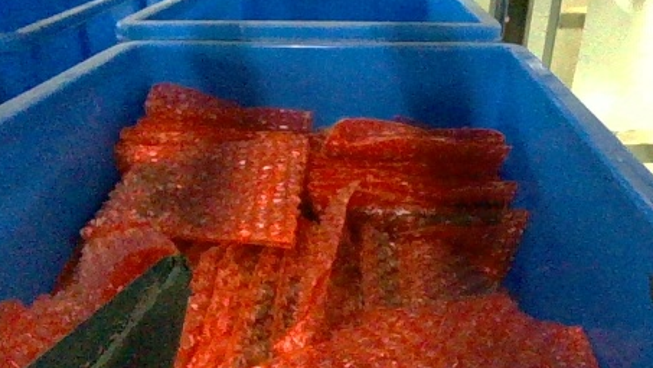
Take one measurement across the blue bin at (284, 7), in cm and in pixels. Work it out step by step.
Actual size ≈ 35.1 cm
Opposite edges: (149, 7), (480, 7)
Size in pixels = 480 - 149 = 331 px
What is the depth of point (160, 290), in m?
0.086
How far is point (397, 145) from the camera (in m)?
0.422
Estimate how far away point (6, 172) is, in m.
0.324
